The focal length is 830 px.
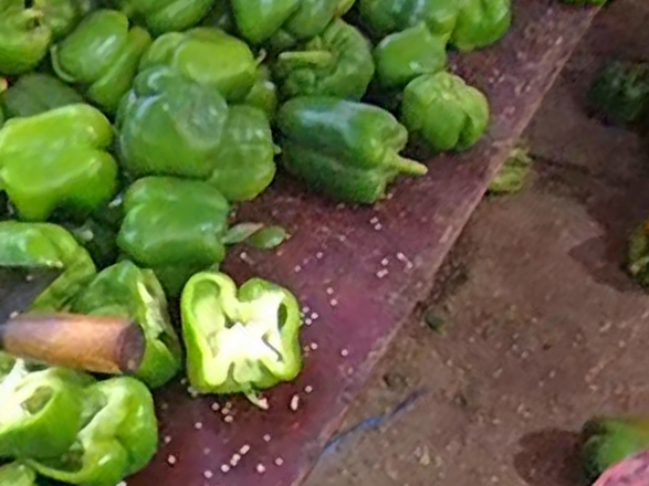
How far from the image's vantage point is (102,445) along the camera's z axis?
1.774ft

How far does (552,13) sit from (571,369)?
0.49 m

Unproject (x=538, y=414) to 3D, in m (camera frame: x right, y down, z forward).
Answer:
(0.252, 0.202, 0.984)

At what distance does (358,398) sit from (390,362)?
0.199 ft

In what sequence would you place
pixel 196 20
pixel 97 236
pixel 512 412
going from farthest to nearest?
pixel 512 412 → pixel 196 20 → pixel 97 236

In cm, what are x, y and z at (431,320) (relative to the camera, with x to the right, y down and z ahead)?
(13.9, 10.1, 108.3)

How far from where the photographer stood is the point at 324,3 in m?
0.80

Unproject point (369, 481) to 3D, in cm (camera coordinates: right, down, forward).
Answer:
(5.0, 26.5, 92.2)

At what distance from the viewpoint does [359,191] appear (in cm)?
77.2

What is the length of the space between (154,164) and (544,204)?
30.50 inches

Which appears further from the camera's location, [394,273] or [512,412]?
[512,412]

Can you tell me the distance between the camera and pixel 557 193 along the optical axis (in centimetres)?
128.8

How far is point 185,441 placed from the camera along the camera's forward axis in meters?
0.59

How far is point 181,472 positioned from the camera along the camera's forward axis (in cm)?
57.8

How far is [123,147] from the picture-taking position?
0.67m

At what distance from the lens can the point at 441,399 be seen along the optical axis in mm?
1002

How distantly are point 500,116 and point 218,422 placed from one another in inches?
19.17

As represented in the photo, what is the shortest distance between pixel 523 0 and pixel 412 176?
1.744 ft

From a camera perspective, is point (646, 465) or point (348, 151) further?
point (348, 151)

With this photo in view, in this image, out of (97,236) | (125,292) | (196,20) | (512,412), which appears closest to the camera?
(125,292)

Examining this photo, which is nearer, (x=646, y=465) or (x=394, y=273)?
(x=646, y=465)

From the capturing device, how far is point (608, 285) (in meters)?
1.11

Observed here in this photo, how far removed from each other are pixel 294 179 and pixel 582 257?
1.758 feet
